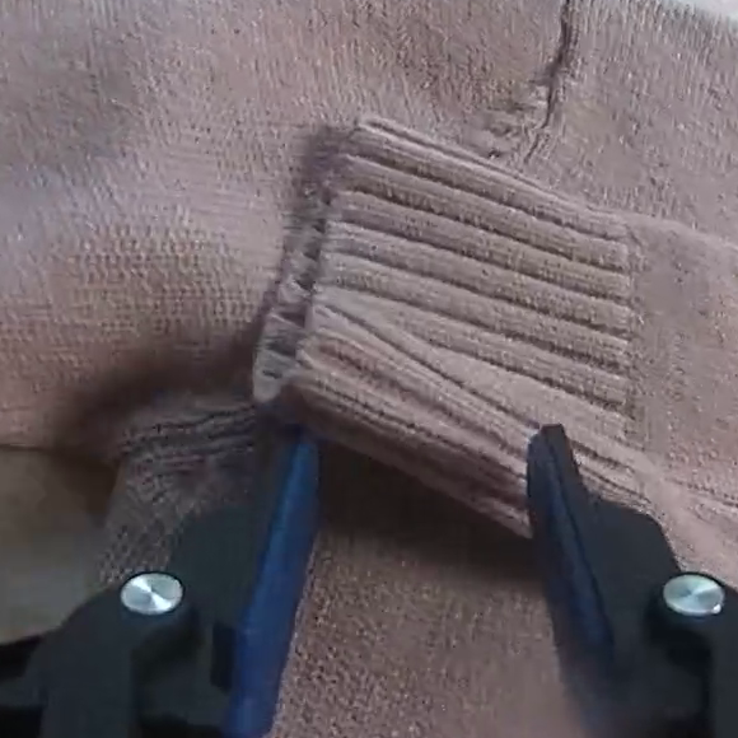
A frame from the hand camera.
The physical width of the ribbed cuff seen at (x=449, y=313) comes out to 8.0 centimeters.
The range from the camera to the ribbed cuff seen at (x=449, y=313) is 16.0 centimeters.
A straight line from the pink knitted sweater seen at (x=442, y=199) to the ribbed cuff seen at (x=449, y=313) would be 2.6 centimeters long.
